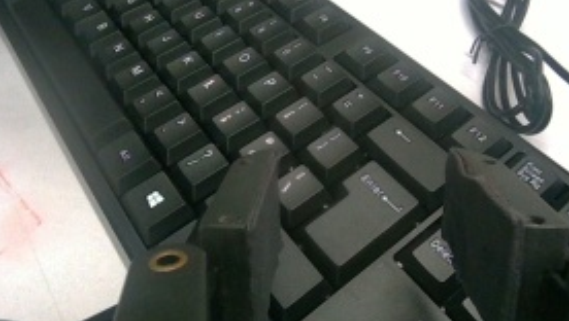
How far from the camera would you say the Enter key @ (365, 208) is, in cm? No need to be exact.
The Enter key @ (365, 208) sits about 14 centimetres away.

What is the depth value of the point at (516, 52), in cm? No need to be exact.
18 centimetres, roughly.

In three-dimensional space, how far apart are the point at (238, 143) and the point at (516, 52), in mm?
Looks like 122 millimetres.

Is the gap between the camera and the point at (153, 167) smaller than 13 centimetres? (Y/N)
N

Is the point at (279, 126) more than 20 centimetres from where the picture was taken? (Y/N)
N

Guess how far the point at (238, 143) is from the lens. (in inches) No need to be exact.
6 inches or so.

